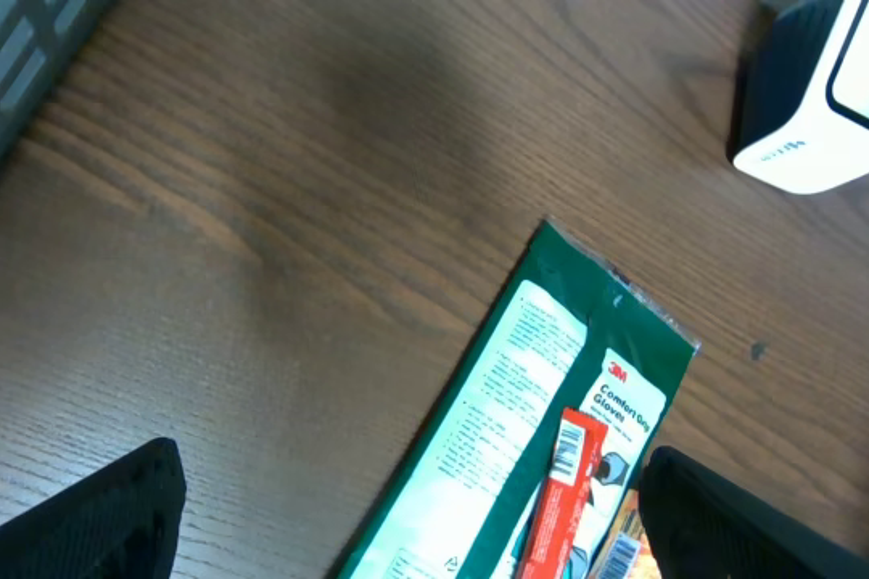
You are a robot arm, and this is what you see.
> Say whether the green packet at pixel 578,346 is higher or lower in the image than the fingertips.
higher
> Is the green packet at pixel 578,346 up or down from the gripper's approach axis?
down
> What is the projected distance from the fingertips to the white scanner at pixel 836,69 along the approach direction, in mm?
around 290 millimetres
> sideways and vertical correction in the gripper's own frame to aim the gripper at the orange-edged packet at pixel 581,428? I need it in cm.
right by 9.7 centimetres, down by 13.3 centimetres
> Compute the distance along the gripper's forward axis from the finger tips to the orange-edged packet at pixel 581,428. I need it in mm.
around 166 millimetres
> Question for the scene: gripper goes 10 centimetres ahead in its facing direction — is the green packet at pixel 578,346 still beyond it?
yes
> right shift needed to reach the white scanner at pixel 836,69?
yes
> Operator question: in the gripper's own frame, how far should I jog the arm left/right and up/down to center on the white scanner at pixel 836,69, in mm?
right by 269 millimetres, up by 54 millimetres
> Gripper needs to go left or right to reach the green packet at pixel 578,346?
right
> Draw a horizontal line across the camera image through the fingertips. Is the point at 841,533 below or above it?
below
